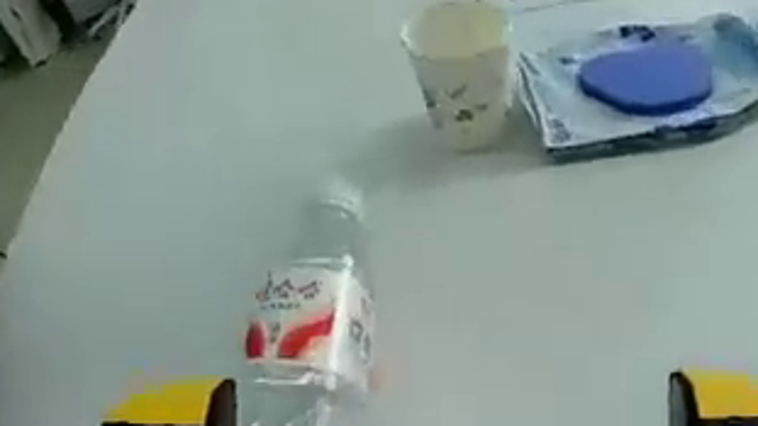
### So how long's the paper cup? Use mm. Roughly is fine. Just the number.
94

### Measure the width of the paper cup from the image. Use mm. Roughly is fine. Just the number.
55

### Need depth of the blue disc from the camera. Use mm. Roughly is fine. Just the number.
357

